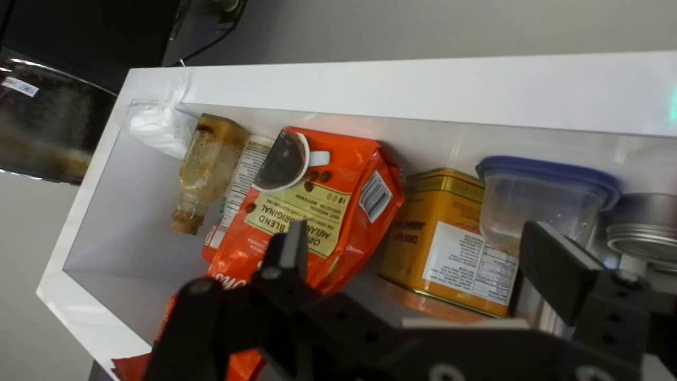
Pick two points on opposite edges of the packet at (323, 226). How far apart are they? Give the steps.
Physical span ≈ 11.4 cm
Edges: (252, 188), (372, 253)
Span in pixels = √((372 - 252)² + (253 - 188)²) = 136 px
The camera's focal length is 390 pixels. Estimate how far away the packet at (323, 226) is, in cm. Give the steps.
Distance from the camera = focal length × physical span / span in pixels = 390 × 11.4 / 136 = 32.7 cm
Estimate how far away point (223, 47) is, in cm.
77.9
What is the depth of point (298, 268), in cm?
12.2
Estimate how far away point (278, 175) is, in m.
0.322
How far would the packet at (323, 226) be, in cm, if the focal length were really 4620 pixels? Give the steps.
Distance from the camera = focal length × physical span / span in pixels = 4620 × 11.4 / 136 = 387.3 cm
